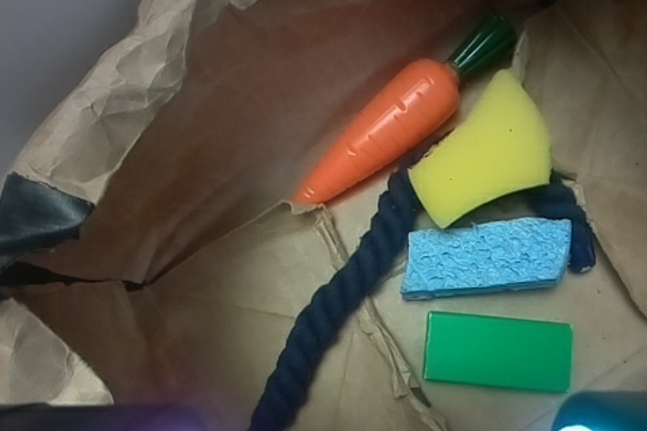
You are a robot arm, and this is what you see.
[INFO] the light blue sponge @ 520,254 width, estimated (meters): 0.028
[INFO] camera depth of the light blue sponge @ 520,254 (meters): 0.176
